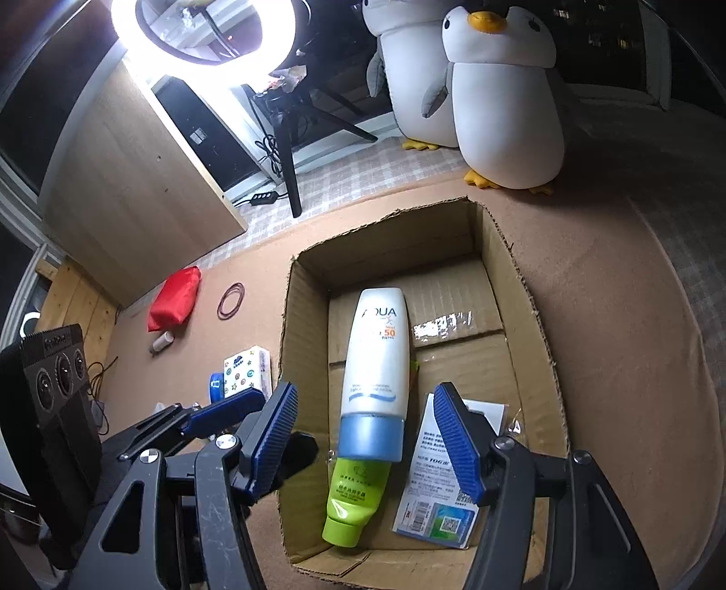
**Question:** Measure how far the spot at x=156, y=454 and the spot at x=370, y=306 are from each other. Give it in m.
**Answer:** 0.188

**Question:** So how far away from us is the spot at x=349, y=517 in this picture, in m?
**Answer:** 0.158

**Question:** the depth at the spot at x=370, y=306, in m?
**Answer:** 0.228

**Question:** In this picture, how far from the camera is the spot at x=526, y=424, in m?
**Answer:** 0.161

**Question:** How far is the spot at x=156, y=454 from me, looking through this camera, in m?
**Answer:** 0.062

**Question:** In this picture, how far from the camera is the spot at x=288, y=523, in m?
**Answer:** 0.143

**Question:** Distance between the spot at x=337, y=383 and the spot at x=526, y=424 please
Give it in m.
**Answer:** 0.158

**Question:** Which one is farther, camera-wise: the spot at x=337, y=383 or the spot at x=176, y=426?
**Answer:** spot at x=337, y=383

